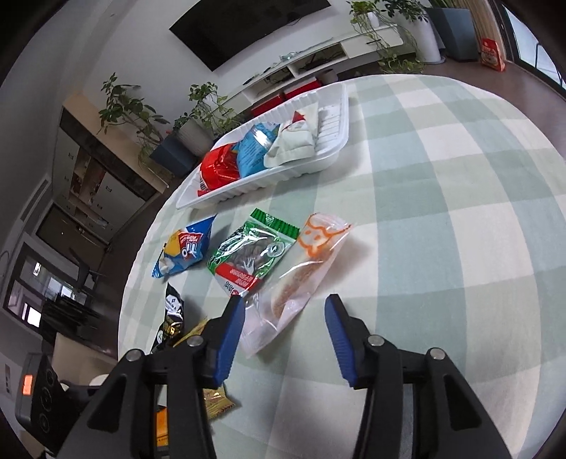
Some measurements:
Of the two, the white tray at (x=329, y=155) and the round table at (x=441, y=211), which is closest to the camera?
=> The closer one is the round table.
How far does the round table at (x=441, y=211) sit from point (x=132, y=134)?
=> It's about 3.170 m.
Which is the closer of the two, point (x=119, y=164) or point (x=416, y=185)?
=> Point (x=416, y=185).
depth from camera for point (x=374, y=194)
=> The camera is 0.154 m from point (x=374, y=194).
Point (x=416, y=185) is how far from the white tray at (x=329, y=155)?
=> Roughly 0.074 m.
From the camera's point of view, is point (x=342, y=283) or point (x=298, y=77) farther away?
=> I think point (x=298, y=77).
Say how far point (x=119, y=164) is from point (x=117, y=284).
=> Roughly 1.645 m.
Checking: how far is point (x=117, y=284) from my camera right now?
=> I'd estimate 2.183 m.
